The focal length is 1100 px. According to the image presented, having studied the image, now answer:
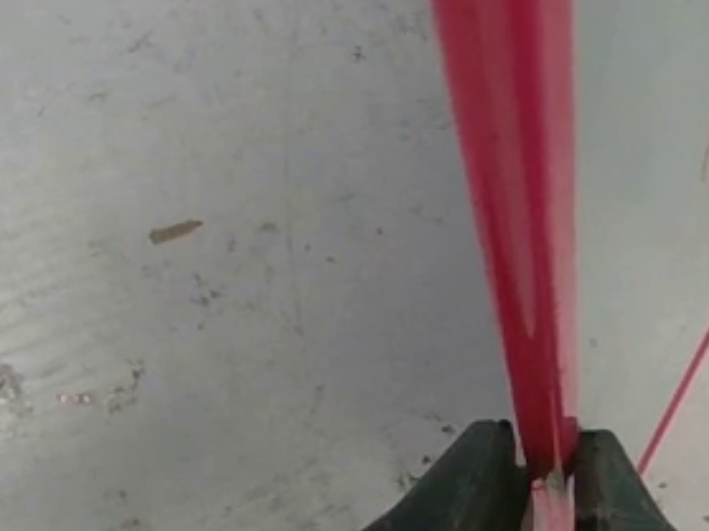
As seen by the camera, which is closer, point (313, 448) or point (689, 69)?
point (313, 448)

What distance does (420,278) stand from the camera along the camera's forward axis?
0.958 ft

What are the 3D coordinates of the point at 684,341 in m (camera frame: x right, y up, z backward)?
(0.096, -0.022, -0.309)

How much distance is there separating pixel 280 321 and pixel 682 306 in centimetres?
11.6

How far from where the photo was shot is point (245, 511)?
27.3 centimetres

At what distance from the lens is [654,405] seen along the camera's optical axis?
0.997ft

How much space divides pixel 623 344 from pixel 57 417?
147 millimetres

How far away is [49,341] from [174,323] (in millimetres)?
27

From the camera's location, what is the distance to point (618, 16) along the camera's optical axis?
318mm

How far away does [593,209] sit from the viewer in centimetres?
30.8

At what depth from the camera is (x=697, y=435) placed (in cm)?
30.6

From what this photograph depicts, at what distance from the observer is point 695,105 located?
1.053ft

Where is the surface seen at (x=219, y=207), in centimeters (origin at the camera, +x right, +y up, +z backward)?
(-3.1, 1.4, -28.2)

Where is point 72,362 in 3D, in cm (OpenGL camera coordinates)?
(-6.3, -2.3, -26.9)

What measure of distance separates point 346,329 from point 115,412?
0.190 ft

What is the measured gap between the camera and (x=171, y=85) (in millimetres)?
284

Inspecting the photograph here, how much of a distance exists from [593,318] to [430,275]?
0.160 feet

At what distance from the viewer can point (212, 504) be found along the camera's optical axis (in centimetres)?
27.1

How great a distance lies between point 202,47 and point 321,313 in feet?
0.236
